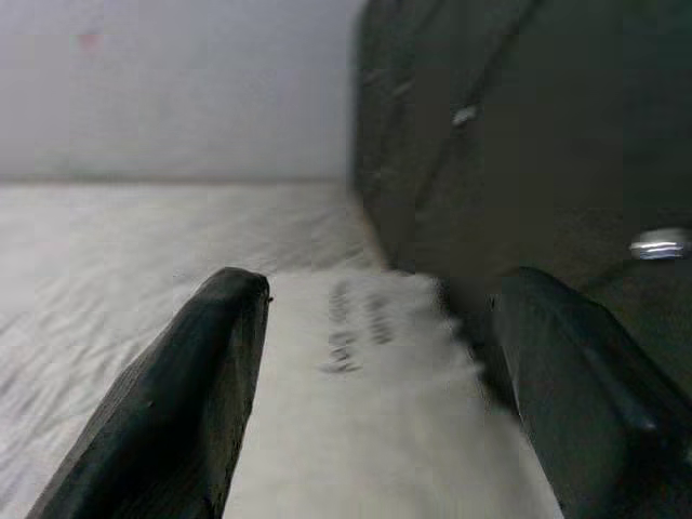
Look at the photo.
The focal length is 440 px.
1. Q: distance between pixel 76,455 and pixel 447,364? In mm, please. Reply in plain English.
The distance of pixel 76,455 from pixel 447,364 is about 356mm.
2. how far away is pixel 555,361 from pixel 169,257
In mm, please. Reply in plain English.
The vector from pixel 169,257 to pixel 555,361 has a length of 886mm.
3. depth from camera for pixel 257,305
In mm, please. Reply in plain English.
The scene depth at pixel 257,305 is 92mm.
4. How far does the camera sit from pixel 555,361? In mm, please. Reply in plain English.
In this image, the depth of pixel 555,361 is roughly 76mm.
